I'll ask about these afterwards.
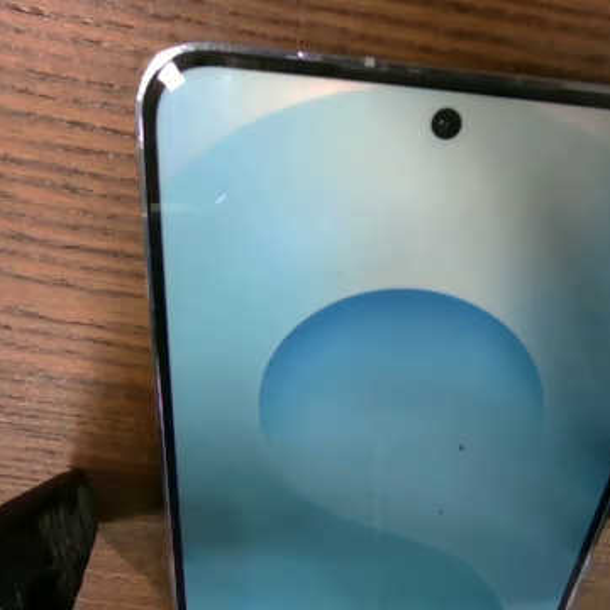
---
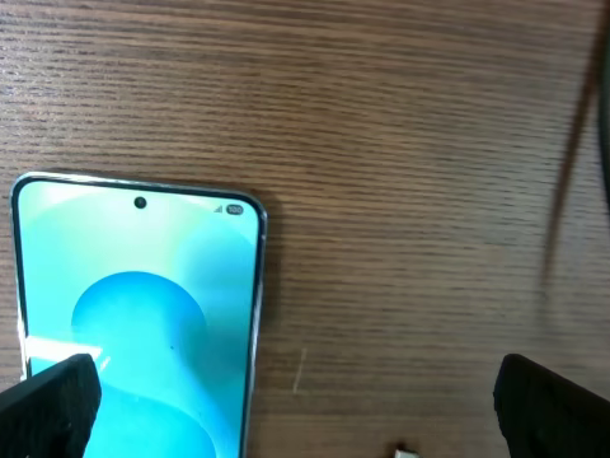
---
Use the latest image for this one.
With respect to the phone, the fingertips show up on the right side of the frame.
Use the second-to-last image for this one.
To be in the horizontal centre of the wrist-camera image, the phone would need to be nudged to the left.
